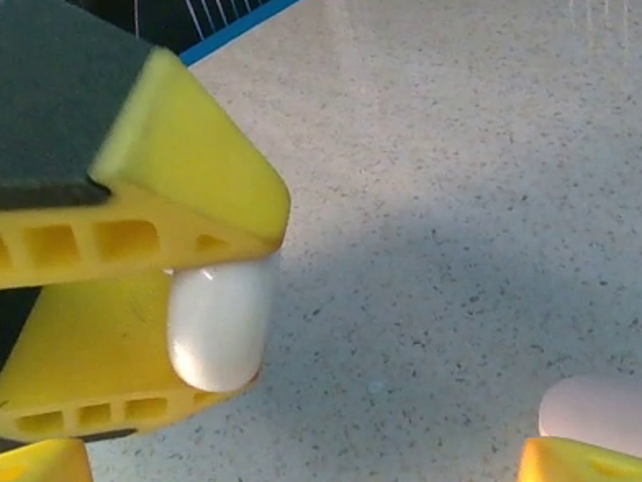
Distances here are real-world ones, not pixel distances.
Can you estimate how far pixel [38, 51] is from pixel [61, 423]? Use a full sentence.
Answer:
The direct distance between pixel [61, 423] and pixel [38, 51] works out to 8.2 cm.
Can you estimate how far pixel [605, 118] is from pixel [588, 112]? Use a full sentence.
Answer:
The direct distance between pixel [588, 112] and pixel [605, 118] works out to 1.3 cm.
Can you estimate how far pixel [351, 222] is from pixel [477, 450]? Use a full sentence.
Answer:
The direct distance between pixel [477, 450] and pixel [351, 222] works out to 17.7 cm.
